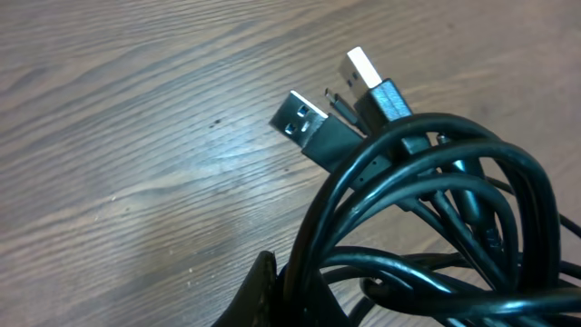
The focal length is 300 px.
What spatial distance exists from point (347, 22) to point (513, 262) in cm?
30.3

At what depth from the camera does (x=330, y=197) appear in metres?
0.078

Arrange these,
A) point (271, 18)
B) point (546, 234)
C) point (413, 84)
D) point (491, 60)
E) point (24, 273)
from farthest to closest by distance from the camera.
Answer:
point (491, 60) > point (413, 84) > point (271, 18) > point (24, 273) > point (546, 234)

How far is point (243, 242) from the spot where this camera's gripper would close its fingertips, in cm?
18.2

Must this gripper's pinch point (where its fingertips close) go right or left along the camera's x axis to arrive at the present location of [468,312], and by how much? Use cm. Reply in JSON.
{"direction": "right", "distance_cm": 5.4}

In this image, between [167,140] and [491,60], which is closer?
[167,140]

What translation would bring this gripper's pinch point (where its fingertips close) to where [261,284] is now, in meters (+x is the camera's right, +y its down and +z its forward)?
(-0.006, -0.005, -0.024)

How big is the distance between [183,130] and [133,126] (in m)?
0.041

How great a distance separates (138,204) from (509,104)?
0.455 meters

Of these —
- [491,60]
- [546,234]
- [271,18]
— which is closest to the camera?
[546,234]

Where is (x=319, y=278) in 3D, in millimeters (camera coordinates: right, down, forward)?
(7, 29, 74)

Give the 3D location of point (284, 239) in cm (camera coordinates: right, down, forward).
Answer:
(-0.6, 7.1, 27.9)

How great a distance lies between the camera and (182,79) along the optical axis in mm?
273

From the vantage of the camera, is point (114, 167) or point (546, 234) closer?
point (546, 234)

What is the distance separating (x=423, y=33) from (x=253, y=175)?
0.276 metres

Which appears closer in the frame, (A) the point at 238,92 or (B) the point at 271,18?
(A) the point at 238,92

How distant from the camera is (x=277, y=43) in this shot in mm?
305

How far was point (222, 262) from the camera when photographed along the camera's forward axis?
0.261 meters

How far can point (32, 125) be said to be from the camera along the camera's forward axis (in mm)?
235

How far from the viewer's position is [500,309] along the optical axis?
0.087 m

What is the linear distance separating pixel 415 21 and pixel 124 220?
385mm

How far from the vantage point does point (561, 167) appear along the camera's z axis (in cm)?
39.6

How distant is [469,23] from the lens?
388mm

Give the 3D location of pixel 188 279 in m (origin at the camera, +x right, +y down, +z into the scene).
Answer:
(-0.088, 0.099, 0.251)

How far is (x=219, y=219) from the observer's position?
26.5 centimetres

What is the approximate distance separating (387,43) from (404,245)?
0.758 ft

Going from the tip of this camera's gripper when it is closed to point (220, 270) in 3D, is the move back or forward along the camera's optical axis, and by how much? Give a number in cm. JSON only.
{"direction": "forward", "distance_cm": 16.4}
